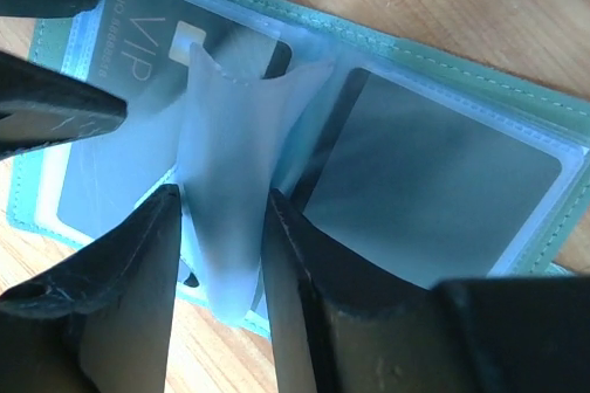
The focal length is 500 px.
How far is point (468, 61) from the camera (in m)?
0.122
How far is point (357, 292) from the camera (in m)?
0.070
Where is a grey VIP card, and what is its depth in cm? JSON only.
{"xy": [422, 187], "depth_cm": 12.9}
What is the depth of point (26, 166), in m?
0.176
